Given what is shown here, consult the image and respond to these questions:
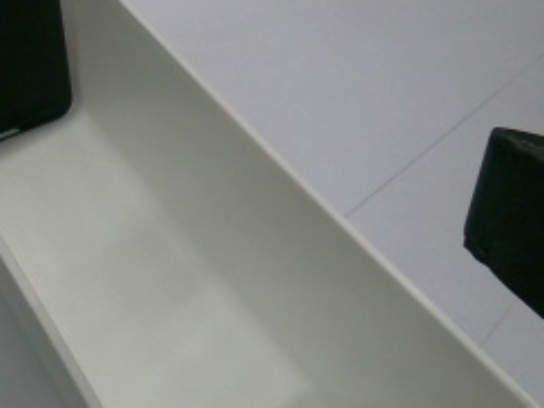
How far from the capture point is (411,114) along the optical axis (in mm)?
354

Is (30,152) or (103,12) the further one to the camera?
(30,152)

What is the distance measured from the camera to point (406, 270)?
0.277 metres

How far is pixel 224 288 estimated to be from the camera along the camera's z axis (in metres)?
0.234

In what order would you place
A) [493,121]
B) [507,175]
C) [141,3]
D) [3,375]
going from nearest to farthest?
[507,175] → [3,375] → [141,3] → [493,121]

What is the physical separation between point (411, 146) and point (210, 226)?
17.3cm

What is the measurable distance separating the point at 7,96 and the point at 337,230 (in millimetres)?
181

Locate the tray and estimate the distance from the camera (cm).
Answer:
[215, 197], 20.6 cm

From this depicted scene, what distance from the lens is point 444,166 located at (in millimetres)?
333

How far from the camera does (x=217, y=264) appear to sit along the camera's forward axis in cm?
23.2

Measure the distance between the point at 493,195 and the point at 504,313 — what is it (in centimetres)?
21.7

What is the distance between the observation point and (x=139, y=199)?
24.9 centimetres

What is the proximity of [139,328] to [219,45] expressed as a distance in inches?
8.44

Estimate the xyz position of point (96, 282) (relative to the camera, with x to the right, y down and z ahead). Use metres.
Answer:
(-0.082, 0.037, 0.218)

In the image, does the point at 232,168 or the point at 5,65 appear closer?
the point at 232,168

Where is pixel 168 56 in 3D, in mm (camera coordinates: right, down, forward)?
(-41, -58, 185)

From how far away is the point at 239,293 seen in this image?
22.9 cm

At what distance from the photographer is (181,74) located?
184 mm
